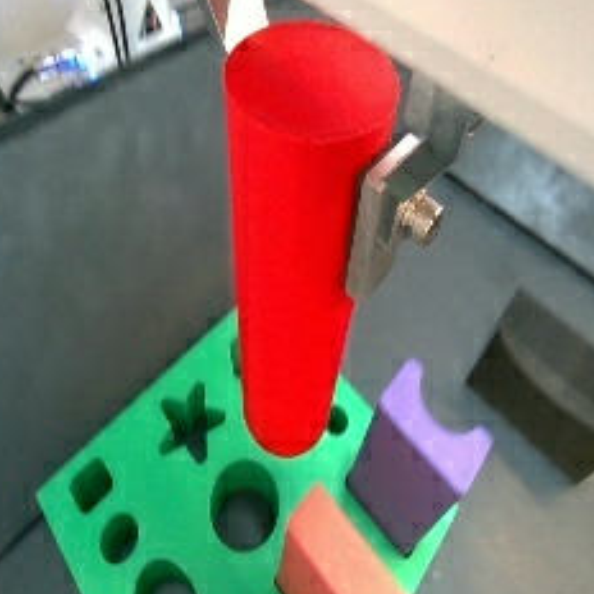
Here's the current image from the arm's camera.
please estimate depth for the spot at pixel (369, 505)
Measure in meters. 0.301
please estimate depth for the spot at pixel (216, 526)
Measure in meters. 0.327
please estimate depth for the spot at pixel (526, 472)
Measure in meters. 0.392
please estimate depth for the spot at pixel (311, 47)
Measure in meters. 0.126
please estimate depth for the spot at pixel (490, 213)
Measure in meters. 0.576
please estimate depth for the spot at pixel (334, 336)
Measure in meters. 0.164
